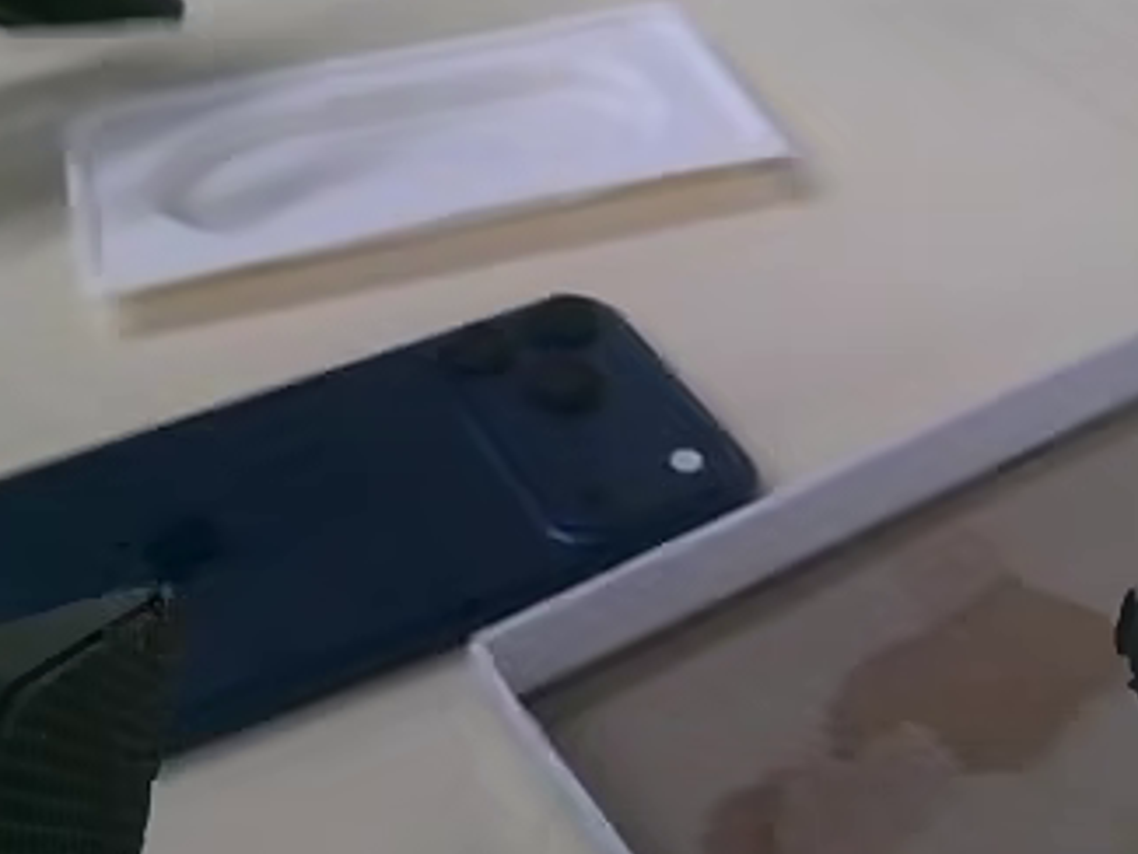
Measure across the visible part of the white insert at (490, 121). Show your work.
Physical size ≈ 17.5 cm
Edges: (76, 207), (728, 72)
Size in pixels = √((728 − 76)² + (207 − 72)²) = 666 px
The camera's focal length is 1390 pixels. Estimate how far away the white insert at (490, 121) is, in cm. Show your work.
Depth = focal length × physical size ÷ size in pixels = 1390 × 17.5 ÷ 666 = 36.5 cm
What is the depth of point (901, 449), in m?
0.250
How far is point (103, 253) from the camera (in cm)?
33.5
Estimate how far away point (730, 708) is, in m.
0.223
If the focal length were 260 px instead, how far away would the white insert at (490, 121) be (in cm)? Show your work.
Depth = focal length × physical size ÷ size in pixels = 260 × 17.5 ÷ 666 = 6.8 cm
